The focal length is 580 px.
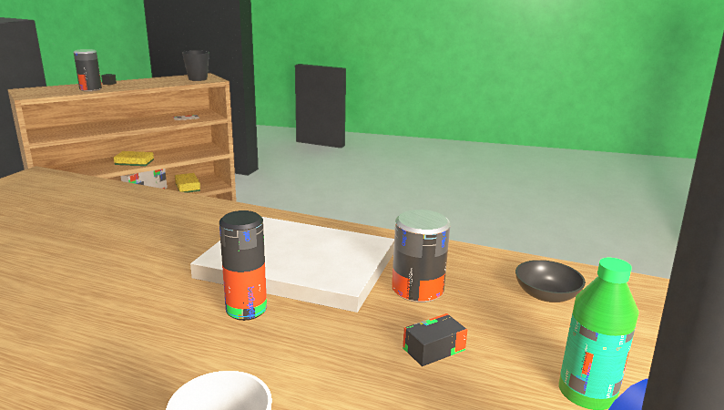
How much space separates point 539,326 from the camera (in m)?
0.750

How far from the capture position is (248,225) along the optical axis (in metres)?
0.696

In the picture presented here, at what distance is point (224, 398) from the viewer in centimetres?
51.6

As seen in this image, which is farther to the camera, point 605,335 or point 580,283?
point 580,283

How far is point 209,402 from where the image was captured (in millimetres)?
513

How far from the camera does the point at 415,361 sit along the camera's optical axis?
0.678 m

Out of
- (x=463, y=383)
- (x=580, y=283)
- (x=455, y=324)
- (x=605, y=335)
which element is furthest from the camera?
(x=580, y=283)

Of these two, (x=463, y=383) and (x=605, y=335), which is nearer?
(x=605, y=335)

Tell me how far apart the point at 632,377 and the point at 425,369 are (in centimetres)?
23.5

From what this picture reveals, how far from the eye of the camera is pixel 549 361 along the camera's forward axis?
685 millimetres

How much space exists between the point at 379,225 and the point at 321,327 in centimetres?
185.0

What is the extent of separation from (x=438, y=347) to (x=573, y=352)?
0.484ft

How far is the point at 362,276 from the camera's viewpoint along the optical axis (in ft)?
2.647

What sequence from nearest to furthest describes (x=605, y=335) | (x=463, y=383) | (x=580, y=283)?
(x=605, y=335) < (x=463, y=383) < (x=580, y=283)

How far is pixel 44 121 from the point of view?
1914 millimetres

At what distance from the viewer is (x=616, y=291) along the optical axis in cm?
57.2

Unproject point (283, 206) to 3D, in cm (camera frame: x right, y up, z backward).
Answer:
(-37.0, -0.6, -275.0)

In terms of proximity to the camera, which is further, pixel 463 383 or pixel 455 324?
pixel 455 324

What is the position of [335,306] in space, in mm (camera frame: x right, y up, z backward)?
(-35, -135, -775)

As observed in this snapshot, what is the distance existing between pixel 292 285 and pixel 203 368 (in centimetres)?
17.2

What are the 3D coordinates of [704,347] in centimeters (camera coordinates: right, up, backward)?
(19.3, -8.0, -32.7)

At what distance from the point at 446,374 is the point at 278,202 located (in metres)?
2.197

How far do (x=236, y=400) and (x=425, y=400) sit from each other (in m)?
0.208
